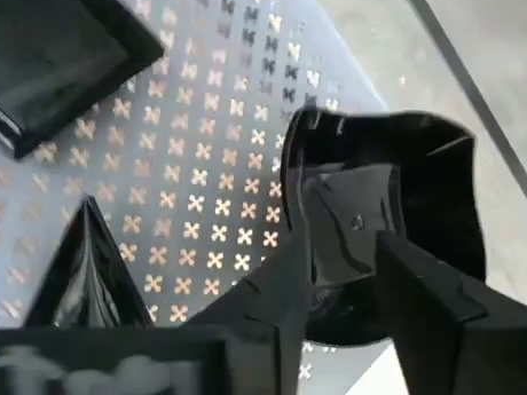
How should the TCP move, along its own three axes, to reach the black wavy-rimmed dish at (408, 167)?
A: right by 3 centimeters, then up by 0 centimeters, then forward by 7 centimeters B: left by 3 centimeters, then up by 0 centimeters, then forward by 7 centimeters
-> A
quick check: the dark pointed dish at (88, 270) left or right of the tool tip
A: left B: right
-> A
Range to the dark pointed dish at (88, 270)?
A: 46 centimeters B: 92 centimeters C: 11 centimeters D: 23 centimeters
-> C
